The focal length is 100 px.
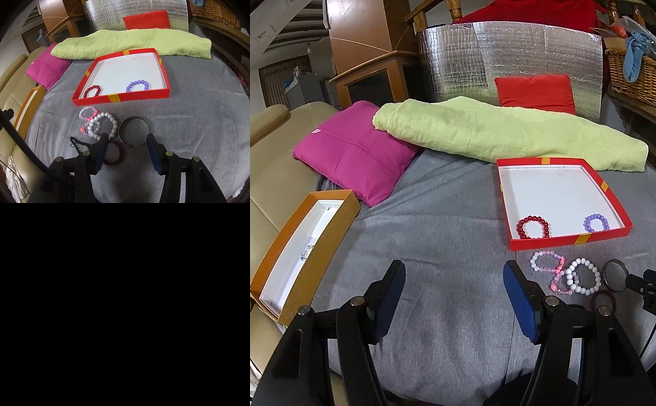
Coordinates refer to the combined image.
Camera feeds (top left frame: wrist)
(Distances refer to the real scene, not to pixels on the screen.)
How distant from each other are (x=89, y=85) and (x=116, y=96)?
0.152 m

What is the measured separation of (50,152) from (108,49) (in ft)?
1.535

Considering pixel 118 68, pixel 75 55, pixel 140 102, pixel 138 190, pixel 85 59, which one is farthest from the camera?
pixel 85 59

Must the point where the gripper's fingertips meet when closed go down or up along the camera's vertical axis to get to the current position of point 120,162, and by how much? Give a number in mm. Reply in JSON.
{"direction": "down", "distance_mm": 58}

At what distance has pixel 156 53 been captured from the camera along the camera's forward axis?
31.1 cm

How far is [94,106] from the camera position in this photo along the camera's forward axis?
245 mm

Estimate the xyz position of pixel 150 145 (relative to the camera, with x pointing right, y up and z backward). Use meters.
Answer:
(0.026, -0.039, -0.096)

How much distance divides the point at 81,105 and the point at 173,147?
0.258m

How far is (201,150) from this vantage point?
5.00 inches

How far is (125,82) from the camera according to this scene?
26.8 cm

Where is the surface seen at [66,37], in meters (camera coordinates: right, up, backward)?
(-0.650, 0.774, -0.650)

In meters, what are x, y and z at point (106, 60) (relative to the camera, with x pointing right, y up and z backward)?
(-0.096, 0.229, -0.398)

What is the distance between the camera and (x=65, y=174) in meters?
0.052

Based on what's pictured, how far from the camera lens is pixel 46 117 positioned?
279 mm

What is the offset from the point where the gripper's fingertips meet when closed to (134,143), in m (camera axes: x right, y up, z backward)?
(0.013, -0.026, -0.039)

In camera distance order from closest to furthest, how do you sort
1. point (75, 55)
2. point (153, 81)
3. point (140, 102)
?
point (140, 102)
point (153, 81)
point (75, 55)

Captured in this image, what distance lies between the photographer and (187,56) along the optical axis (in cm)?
32.3

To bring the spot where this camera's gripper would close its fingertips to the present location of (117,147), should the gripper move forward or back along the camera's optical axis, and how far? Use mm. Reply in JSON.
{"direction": "forward", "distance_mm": 42}

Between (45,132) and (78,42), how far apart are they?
496 millimetres

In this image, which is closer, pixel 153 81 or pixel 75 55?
pixel 153 81

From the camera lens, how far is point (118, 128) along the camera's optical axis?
19.3 centimetres

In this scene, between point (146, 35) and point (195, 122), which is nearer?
point (195, 122)

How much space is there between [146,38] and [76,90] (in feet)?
1.222

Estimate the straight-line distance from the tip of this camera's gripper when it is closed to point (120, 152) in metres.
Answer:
0.056

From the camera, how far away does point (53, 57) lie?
41.8 cm

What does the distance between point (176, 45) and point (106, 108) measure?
381 mm
